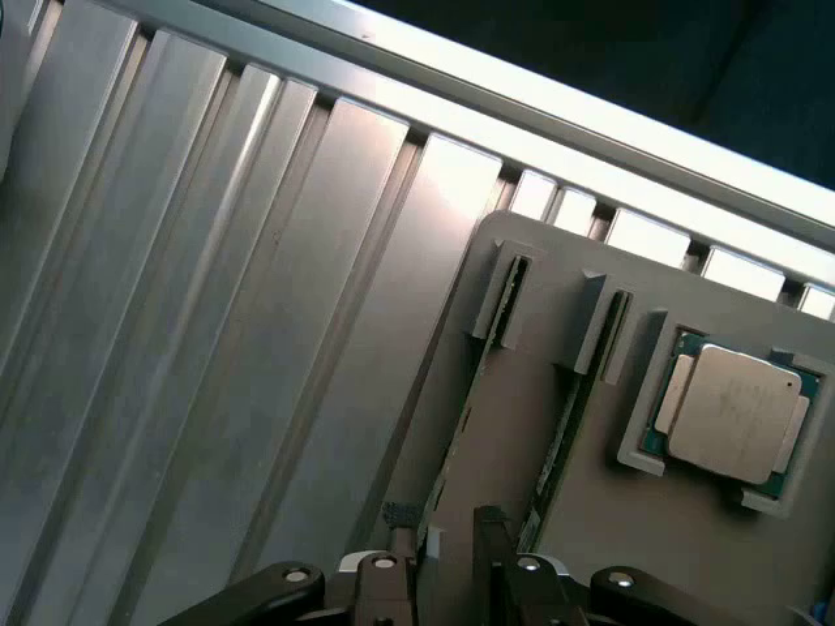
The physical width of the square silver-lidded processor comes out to 1.4 in.
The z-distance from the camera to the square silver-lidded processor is 6.7 in.
